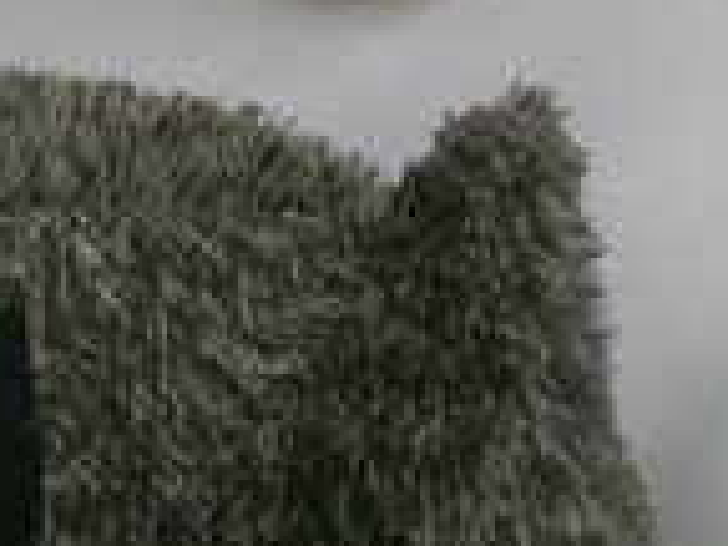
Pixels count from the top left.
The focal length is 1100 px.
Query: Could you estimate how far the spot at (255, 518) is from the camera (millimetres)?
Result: 124 mm or so.
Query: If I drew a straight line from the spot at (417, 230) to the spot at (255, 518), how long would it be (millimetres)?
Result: Somewhere around 40 mm.
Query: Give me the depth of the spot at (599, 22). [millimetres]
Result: Approximately 190 mm.
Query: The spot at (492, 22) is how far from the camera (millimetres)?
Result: I'd estimate 190 mm.
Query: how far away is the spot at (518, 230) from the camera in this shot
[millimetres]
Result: I'd estimate 124 mm.
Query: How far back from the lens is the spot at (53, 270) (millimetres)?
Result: The spot at (53, 270) sits about 134 mm away.
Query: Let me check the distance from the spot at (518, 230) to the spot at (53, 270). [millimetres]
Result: My estimate is 56 mm.
